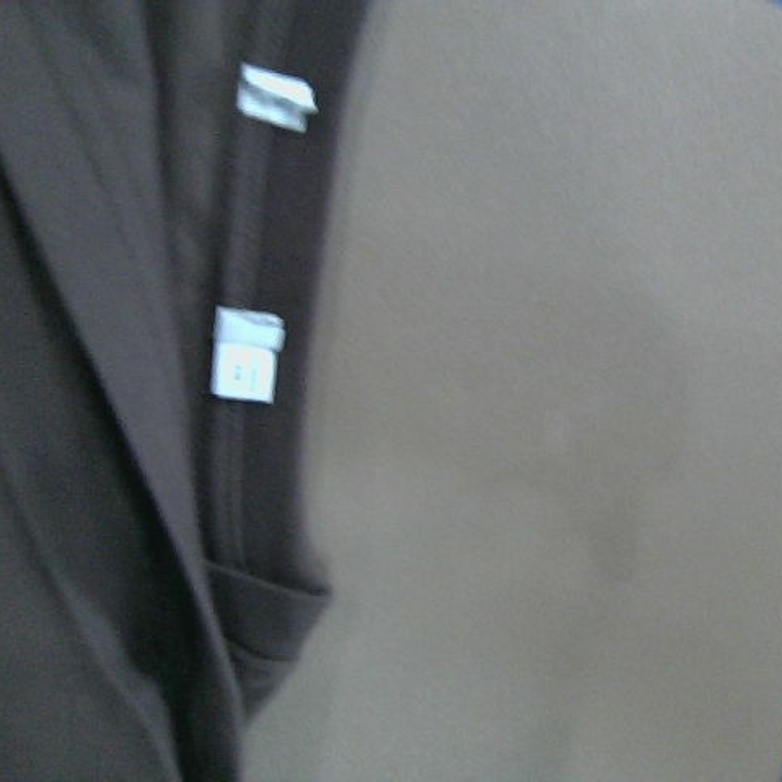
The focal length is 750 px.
Query: What length does the tag at [276, 98] have?
Result: around 16 millimetres
